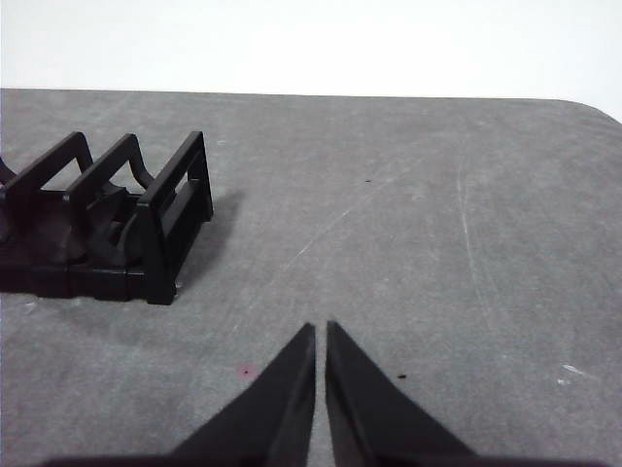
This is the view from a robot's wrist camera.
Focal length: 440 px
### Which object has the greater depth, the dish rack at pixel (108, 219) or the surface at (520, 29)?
The surface at (520, 29).

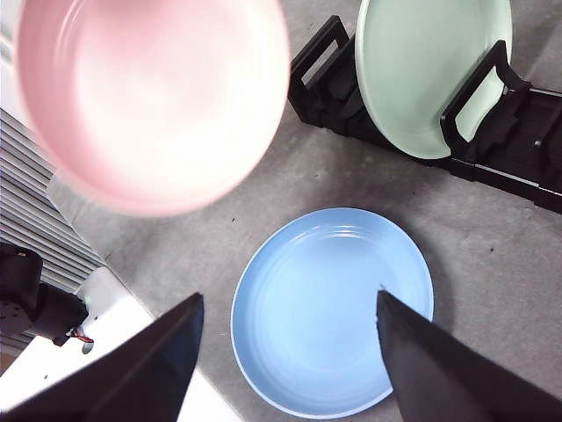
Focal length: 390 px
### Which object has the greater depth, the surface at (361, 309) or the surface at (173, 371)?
The surface at (361, 309).

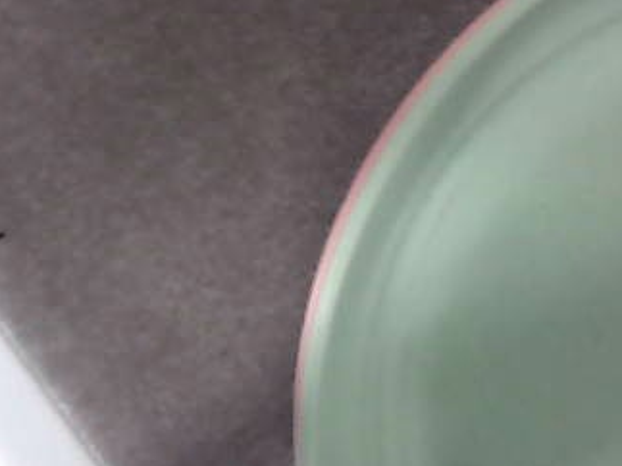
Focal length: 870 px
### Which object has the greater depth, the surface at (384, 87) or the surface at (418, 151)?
The surface at (384, 87).

